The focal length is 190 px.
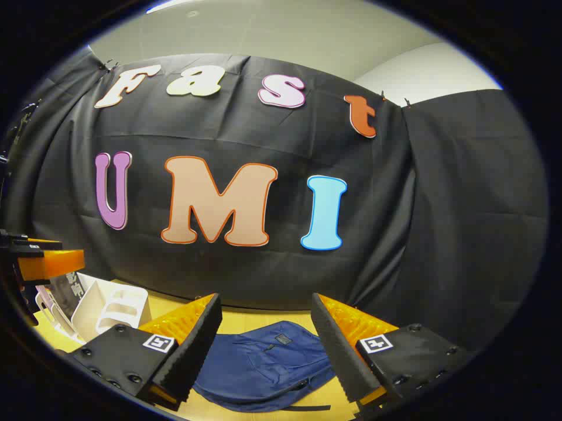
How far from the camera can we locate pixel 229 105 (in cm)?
54.2

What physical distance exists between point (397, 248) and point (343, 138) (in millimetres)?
607

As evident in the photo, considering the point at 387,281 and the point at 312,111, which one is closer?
the point at 312,111

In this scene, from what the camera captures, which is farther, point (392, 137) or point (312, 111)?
point (392, 137)

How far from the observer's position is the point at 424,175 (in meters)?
0.727

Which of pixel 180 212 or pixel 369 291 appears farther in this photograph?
pixel 369 291

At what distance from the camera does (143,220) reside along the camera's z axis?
1.611 ft

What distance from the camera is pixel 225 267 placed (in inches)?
22.79

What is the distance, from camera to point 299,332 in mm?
436

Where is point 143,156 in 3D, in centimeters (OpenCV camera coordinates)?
(-44.0, -20.3, 46.5)

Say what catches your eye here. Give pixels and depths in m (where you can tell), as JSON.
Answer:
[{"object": "dark blue schoolbag", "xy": [263, 365]}, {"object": "bookshelf", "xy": [109, 307]}, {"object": "yellow table", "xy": [246, 320], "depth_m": 0.564}]

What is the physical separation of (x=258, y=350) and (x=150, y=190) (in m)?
0.626

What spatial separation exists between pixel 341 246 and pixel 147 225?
690 millimetres

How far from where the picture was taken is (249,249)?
0.589 m

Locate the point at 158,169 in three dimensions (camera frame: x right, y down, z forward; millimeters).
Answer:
(-377, -150, 482)

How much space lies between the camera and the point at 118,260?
1.573ft

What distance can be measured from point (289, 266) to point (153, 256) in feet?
1.585

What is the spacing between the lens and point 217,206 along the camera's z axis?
54.0 cm
